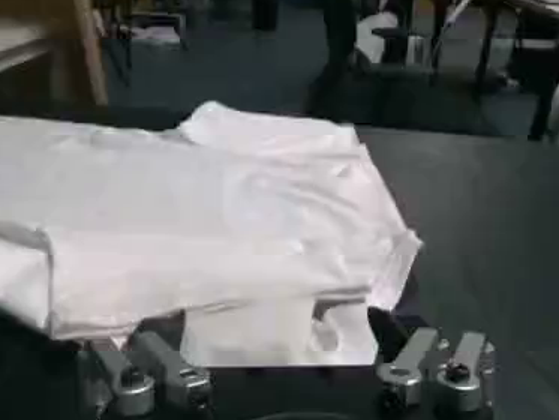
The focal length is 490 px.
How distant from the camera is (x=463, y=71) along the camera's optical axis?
3586mm

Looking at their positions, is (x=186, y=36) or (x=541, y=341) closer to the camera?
(x=541, y=341)

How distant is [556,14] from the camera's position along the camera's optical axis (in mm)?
1346

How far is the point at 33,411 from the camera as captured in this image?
237mm

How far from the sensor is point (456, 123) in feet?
5.21

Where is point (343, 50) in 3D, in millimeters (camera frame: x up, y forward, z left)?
(496, 1519, -198)

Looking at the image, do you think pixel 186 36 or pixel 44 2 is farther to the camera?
pixel 186 36

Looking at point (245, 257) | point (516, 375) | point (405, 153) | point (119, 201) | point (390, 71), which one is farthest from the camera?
point (390, 71)

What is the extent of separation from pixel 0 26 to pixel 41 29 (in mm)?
109

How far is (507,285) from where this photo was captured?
330mm

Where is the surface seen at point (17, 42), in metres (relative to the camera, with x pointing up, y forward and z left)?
(0.360, 1.012, 0.567)

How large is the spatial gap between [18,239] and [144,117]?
0.30 metres

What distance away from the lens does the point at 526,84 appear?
11.579 feet

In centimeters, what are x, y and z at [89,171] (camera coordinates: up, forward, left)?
(3.6, 44.5, 17.8)

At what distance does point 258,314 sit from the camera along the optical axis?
284 millimetres

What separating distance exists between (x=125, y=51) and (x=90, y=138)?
12.973ft

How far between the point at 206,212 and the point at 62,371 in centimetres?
16.3

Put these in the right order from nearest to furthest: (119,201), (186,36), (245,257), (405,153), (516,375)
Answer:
(516,375) → (245,257) → (119,201) → (405,153) → (186,36)

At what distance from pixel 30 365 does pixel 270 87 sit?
11.108 feet

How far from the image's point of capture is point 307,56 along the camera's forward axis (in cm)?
430.0

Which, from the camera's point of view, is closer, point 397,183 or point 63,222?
point 63,222

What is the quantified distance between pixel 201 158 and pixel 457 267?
250mm

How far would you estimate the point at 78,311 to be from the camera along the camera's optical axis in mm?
277
